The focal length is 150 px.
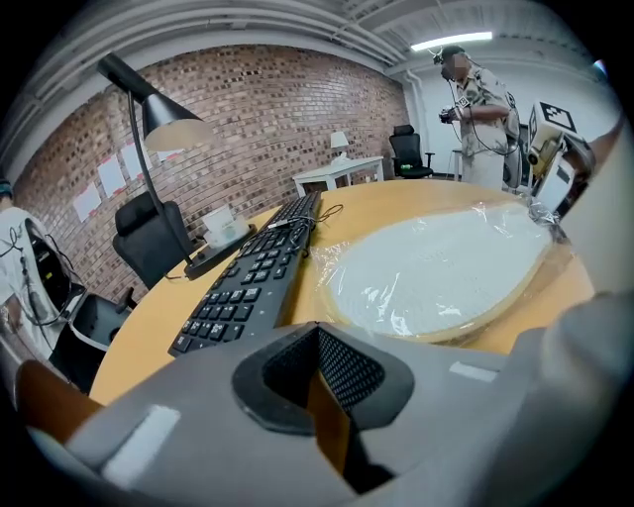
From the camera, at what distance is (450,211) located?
20.0 cm

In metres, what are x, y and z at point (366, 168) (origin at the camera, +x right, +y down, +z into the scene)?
(0.798, -1.312, 2.127)

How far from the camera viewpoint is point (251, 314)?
0.110m

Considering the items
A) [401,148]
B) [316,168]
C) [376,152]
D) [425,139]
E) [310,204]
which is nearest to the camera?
[310,204]

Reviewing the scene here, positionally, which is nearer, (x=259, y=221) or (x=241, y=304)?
(x=241, y=304)

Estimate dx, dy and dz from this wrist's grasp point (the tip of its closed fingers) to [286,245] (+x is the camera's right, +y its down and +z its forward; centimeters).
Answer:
(-4.6, -6.2, 8.3)

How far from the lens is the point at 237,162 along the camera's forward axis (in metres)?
1.135

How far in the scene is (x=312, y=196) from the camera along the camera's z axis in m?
0.378

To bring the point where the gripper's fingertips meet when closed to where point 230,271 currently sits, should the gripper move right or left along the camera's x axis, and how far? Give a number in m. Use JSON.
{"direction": "left", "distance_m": 0.122}

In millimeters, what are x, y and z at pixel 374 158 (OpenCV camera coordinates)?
(603, -943, 1320)

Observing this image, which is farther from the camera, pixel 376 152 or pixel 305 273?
pixel 376 152

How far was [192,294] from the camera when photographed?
20.7cm

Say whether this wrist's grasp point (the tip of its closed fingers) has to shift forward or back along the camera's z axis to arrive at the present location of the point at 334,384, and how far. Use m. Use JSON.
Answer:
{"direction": "back", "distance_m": 0.031}

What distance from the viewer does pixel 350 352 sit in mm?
70

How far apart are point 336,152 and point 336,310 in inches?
82.14

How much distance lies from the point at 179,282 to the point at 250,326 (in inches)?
11.44

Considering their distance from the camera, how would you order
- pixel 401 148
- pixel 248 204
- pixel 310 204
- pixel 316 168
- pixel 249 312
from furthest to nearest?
pixel 401 148
pixel 316 168
pixel 248 204
pixel 310 204
pixel 249 312

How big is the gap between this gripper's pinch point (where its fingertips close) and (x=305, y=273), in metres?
0.068

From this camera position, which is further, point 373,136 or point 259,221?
point 373,136

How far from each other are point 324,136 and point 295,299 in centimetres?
202.1

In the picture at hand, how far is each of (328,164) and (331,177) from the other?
0.781m

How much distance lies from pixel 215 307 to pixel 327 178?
1197mm

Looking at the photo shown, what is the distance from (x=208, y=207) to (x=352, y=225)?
4.457 ft

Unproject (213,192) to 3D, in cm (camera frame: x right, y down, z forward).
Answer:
(-88.5, -51.0, 109.9)

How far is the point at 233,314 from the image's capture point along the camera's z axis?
0.381 ft

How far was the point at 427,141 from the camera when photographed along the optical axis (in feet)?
8.174

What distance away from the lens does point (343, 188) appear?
1.618 ft
